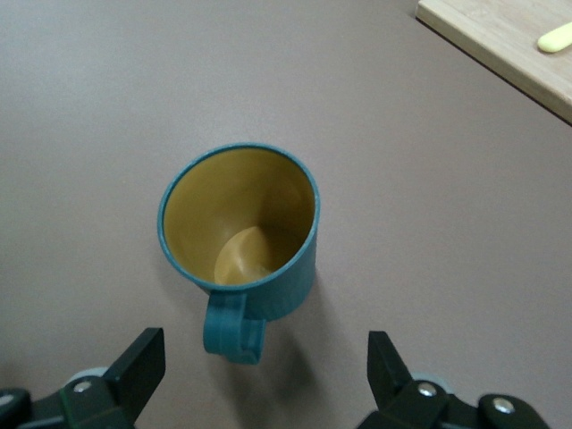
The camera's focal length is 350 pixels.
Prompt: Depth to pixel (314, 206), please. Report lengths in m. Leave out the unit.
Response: 0.177

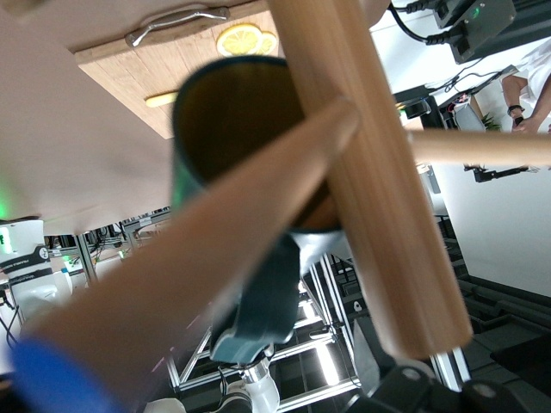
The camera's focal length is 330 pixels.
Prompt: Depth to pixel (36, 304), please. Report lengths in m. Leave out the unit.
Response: 1.001

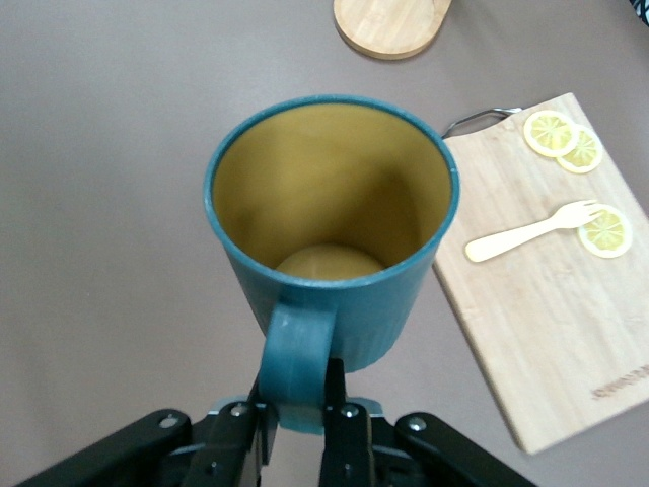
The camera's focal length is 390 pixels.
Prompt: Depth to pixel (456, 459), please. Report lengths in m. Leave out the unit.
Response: 0.096

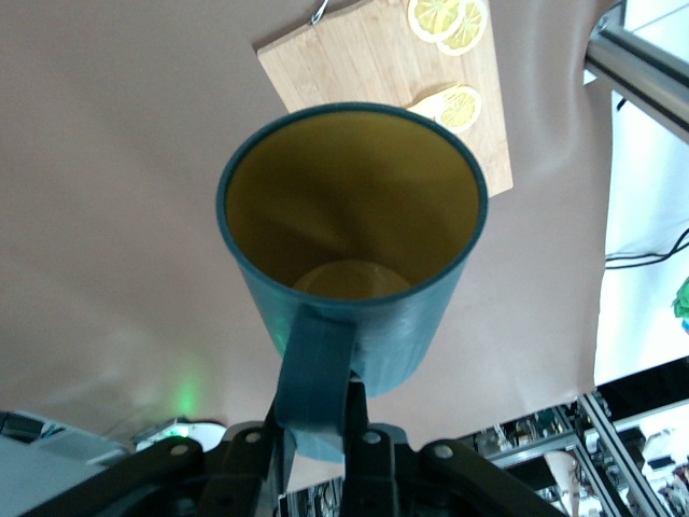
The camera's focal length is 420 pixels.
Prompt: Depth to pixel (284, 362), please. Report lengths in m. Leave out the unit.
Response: 0.112

